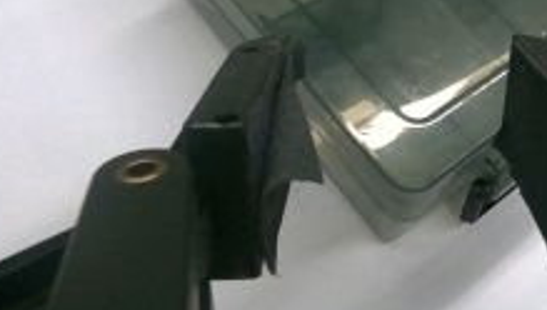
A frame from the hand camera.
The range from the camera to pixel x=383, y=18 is 0.154 meters.
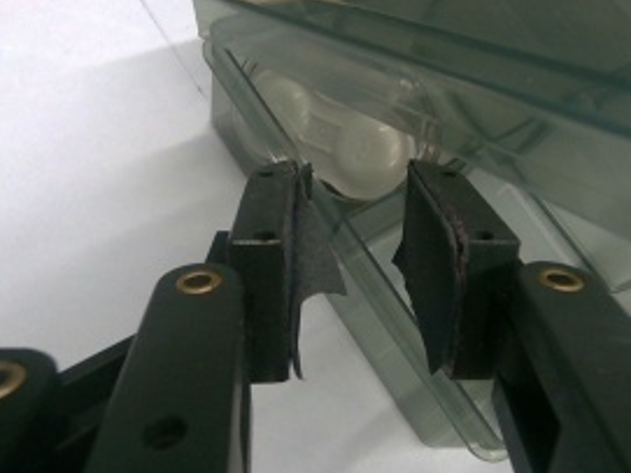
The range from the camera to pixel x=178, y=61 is 0.177 meters.
